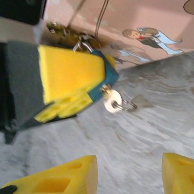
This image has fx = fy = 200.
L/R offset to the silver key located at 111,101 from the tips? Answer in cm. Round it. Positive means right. -1
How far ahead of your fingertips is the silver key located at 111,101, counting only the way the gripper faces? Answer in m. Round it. 0.04
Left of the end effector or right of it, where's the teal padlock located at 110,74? left
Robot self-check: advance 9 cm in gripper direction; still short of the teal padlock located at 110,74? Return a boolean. false
